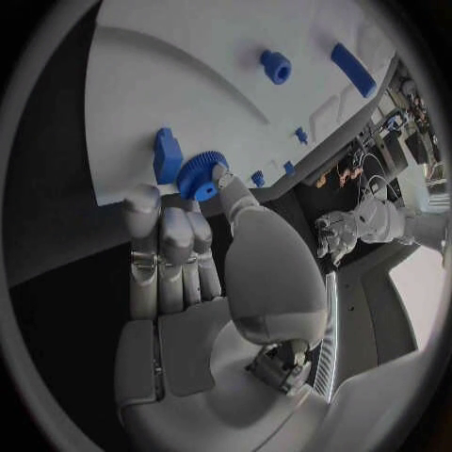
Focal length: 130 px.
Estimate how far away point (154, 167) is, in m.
0.076
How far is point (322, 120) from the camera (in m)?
0.134
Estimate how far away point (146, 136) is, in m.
0.069
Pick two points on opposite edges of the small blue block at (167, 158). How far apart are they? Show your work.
Physical span ~ 3.1 cm
Endpoints: (167, 184), (169, 129)
Span in the image = sqrt((169 - 167)**2 + (184 - 129)**2) = 55 px
